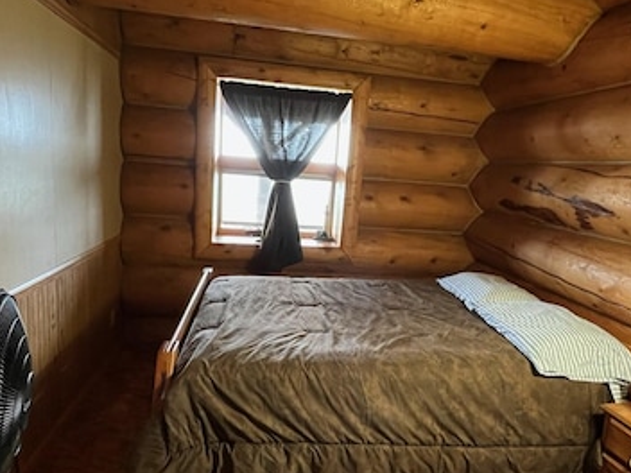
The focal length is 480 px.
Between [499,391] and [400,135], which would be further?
[400,135]

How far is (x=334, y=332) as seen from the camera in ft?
7.01

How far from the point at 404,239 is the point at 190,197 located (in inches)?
63.1

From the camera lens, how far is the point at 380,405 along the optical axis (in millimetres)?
1800

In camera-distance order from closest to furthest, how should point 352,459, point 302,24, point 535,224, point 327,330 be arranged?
point 352,459 → point 327,330 → point 302,24 → point 535,224

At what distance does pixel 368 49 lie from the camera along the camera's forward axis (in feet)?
11.1

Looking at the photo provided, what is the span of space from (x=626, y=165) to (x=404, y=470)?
5.75ft

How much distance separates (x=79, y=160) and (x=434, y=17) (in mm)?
2020

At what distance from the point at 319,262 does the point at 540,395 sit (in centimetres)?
203

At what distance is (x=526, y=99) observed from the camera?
3.13 meters

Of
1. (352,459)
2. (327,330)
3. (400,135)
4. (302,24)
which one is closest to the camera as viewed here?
(352,459)

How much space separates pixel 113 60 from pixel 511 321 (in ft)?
9.24

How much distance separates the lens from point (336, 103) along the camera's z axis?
346 cm

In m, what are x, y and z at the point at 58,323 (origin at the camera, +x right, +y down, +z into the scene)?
(-1.25, 0.43, 2.41)

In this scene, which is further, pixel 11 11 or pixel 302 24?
pixel 302 24

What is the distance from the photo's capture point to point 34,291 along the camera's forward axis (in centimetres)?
213

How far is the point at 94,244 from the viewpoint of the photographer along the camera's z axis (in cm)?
292

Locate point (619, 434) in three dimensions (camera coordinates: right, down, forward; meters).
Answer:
(1.13, 0.74, 1.73)

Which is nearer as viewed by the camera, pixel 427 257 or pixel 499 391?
pixel 499 391

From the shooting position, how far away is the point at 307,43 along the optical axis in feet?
11.0

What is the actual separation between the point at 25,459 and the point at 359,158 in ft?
8.52

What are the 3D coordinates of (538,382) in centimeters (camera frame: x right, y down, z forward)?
(89, 58, 186)

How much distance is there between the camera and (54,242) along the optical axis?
2360 millimetres
